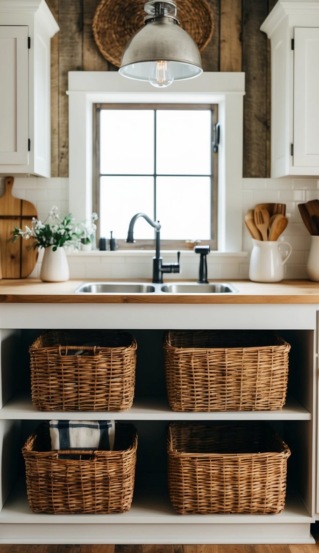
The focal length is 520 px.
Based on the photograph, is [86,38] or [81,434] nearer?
[81,434]

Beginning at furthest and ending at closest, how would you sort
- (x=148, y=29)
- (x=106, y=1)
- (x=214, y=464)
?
(x=106, y=1) > (x=214, y=464) > (x=148, y=29)

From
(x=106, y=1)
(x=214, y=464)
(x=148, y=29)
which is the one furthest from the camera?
(x=106, y=1)

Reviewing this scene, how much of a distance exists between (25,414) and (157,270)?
100 cm

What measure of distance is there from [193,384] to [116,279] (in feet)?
2.97

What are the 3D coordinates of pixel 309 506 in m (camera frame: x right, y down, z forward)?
(0.65, 1.00, 2.31)

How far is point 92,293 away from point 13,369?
0.63 m

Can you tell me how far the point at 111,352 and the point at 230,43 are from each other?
6.14 ft

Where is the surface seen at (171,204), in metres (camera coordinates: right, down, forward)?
(0.07, -0.43, 3.11)

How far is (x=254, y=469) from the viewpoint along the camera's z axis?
224 cm

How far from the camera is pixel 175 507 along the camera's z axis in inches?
89.2

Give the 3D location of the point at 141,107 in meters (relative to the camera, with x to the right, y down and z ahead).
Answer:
(-0.10, -0.99, 3.03)

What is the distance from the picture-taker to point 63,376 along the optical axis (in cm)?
220

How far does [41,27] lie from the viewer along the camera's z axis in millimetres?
2672

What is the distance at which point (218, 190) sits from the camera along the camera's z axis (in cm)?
309

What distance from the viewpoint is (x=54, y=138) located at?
9.58ft

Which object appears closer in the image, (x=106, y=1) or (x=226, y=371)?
(x=226, y=371)

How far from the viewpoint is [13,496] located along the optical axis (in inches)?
95.7

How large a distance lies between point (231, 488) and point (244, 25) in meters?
2.41

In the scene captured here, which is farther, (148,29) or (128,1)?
(128,1)

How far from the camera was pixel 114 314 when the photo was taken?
7.35 feet

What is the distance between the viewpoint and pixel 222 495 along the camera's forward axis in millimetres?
2247

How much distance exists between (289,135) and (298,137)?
4 centimetres
